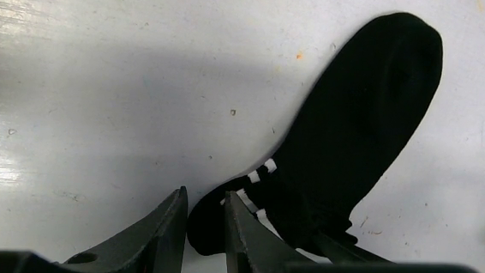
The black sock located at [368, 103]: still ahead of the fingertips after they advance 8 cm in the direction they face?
No
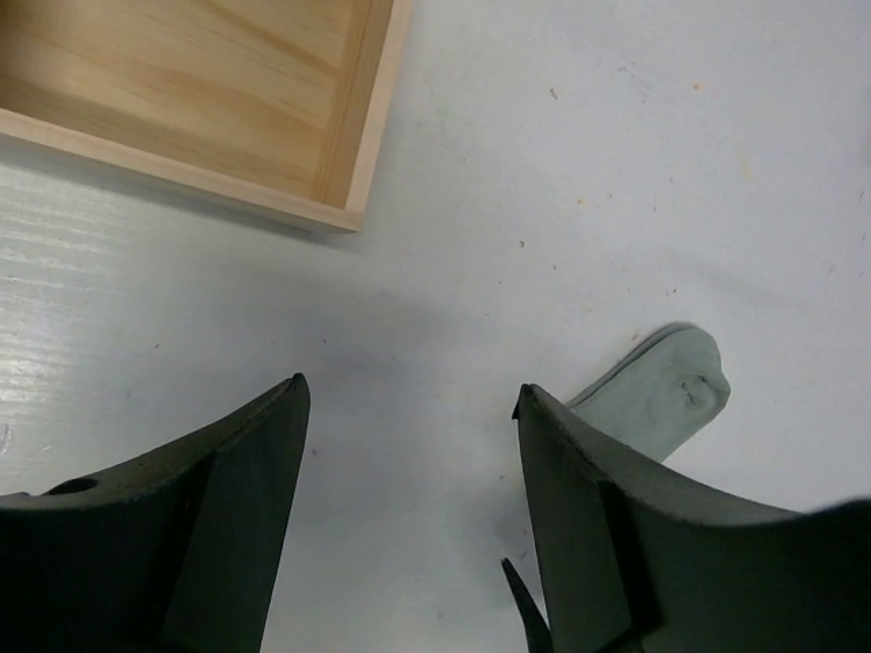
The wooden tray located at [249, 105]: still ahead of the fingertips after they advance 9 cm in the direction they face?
Yes
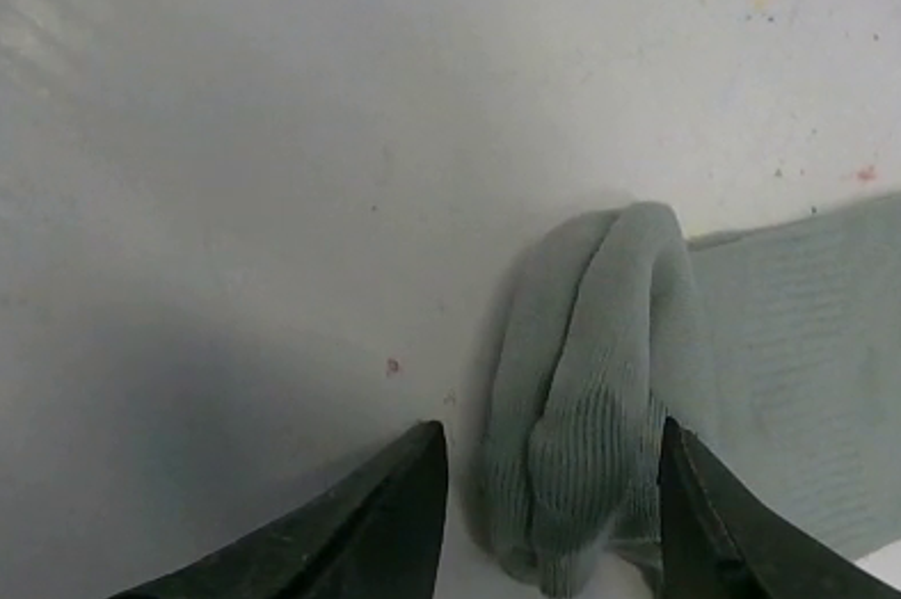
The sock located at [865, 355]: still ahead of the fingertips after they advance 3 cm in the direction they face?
Yes
